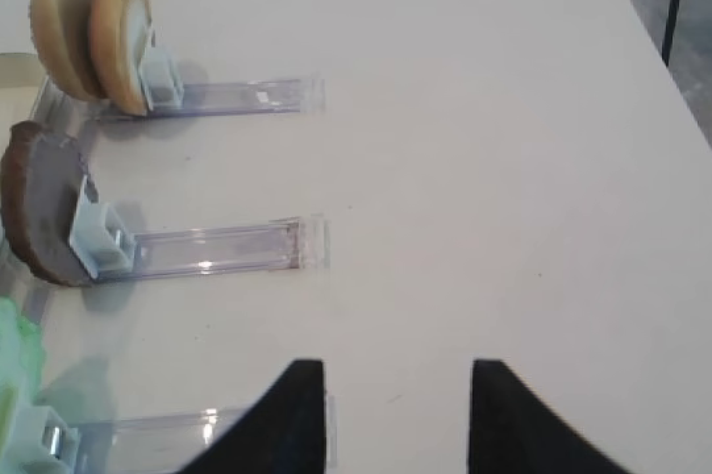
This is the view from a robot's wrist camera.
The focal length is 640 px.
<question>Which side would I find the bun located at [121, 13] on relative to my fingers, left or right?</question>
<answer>left</answer>
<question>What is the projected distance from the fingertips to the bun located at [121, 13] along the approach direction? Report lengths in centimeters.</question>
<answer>34.0</answer>
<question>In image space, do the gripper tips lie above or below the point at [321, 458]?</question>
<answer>above</answer>
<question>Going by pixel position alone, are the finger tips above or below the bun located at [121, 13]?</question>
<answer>below</answer>
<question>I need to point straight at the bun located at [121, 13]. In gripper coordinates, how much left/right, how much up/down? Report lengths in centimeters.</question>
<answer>17.3 left, 6.8 up</answer>
